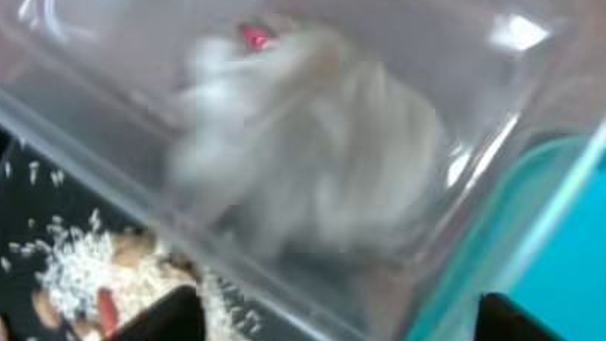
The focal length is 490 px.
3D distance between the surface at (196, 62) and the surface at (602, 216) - 24.9 cm
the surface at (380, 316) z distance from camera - 29.3 cm
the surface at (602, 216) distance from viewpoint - 25.7 cm
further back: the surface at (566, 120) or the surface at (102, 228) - The surface at (102, 228)
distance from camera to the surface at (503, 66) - 25.8 cm
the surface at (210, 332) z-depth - 31.2 cm
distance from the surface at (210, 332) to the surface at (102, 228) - 9.5 cm
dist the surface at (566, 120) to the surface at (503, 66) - 4.5 cm
